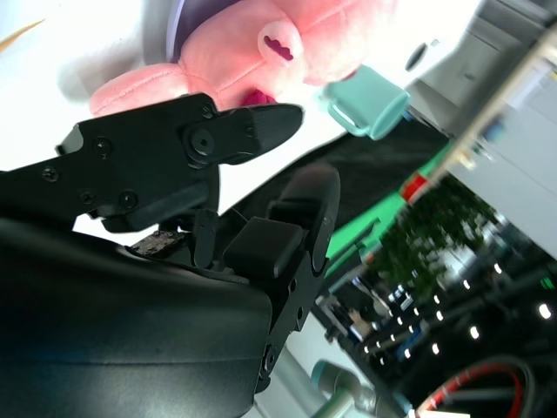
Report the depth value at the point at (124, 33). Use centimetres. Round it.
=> Approximately 23 centimetres.
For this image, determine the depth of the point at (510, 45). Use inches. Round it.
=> Approximately 64 inches.
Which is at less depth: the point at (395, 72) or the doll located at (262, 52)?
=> The doll located at (262, 52).
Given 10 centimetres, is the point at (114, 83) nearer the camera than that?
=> No.
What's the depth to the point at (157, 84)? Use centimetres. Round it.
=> Approximately 23 centimetres.
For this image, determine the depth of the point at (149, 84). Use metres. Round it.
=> Approximately 0.23 metres.
